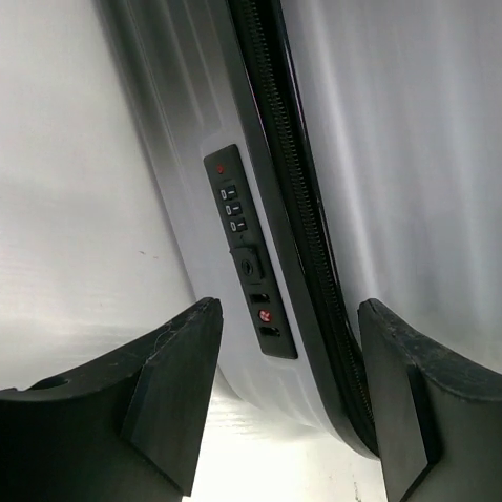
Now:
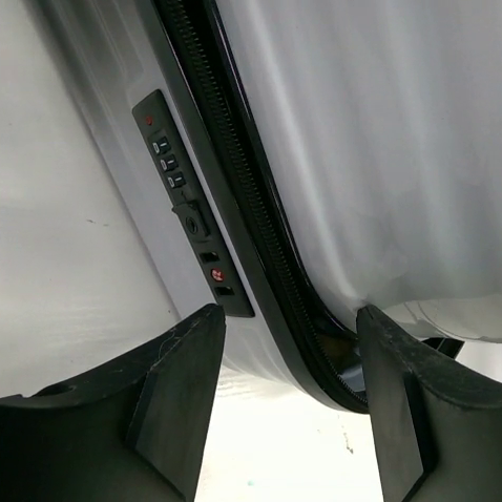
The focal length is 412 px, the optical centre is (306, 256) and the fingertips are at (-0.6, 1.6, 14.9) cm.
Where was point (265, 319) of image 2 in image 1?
[308, 359]
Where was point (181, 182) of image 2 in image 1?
[242, 227]
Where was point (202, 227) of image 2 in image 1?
[258, 270]
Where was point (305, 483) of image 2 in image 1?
out of view
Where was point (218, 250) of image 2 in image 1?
[270, 293]
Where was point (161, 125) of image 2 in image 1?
[232, 175]
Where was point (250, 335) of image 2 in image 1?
[288, 376]
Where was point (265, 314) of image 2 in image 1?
[308, 354]
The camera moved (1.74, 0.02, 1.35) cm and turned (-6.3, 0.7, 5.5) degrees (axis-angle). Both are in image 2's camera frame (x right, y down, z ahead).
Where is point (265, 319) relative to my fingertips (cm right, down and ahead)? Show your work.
In image 1: (308, 359)
Lens distortion: small
Corrected for the turn = (308, 359) rotated by (6.3, -0.7, -5.5) degrees = (310, 312)
Shift in x = 310 - 265 = 45 px
Pixels from centre = 310 - 306 = 4 px
Depth = (focal length × move right - pixels from centre × move ahead) / shift = (412 × 1.74 - 4 × 1.35) / 45 = (716.88 - 5.4) / 45 = 711.48 / 45 = 15.8 cm
Right of the camera = (x - centre x) × depth / focal length = (265 - 306) × 15.8 / 412 = -1.6 cm
Down from the camera = (y - centre y) × depth / focal length = (319 - 256) × 15.8 / 412 = 2.4 cm
Offset = (right, down, depth) - fingertips = (-1.6, 2.4, 15.8) - (-0.6, 1.6, 14.9) = (-1.0, 0.8, 0.9) cm
Would the fingertips close on that exact spot? maybe
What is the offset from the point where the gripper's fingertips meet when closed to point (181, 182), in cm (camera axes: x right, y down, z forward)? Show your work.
In image 1: (242, 227)
Lens distortion: small
Corrected for the turn = (242, 227) rotated by (6.3, -0.7, -5.5) degrees = (231, 188)
Shift in x = 231 - 181 = 50 px
Pixels from centre = 231 - 306 = -75 px
Depth = (focal length × move right - pixels from centre × move ahead) / shift = (412 × 1.74 - (-75) × 1.35) / 50 = (716.88 - (-101.25)) / 50 = 818.13 / 50 = 16.4 cm
Right of the camera = (x - centre x) × depth / focal length = (181 - 306) × 16.4 / 412 = -5.0 cm
Down from the camera = (y - centre y) × depth / focal length = (182 - 256) × 16.4 / 412 = -2.9 cm
Offset = (right, down, depth) - fingertips = (-5.0, -2.9, 16.4) - (-0.6, 1.6, 14.9) = (-4.4, -4.5, 1.5) cm
Would the fingertips close on that exact spot? no
